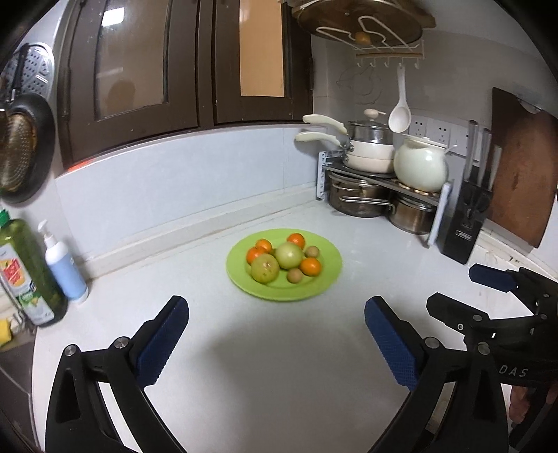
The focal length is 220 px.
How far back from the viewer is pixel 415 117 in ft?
1.637

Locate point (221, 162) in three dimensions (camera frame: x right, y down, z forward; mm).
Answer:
(-133, -177, 482)

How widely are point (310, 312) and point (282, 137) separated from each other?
460 millimetres

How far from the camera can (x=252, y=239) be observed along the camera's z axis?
468mm

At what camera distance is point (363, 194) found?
1.811ft

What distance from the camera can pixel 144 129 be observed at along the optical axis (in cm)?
38.6

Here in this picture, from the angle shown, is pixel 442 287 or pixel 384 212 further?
pixel 384 212

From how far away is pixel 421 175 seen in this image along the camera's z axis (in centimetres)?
40.3

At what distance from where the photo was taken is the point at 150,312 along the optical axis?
303 millimetres

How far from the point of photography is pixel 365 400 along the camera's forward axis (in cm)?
18.2

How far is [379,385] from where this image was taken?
196 mm

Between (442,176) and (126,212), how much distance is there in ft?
2.380

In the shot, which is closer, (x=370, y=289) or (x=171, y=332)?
(x=171, y=332)

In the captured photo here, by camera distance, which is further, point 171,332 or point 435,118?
point 435,118

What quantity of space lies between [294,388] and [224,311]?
0.162m

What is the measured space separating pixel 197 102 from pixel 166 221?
306 mm

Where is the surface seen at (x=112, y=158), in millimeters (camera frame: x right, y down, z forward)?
(-334, -159, 321)

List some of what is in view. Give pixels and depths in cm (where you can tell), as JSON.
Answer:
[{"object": "lime-green plate", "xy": [328, 279], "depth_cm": 35.4}, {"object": "wooden board", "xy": [520, 167]}, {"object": "cream pot", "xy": [420, 166], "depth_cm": 39.4}, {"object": "black knife block", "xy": [464, 223]}]
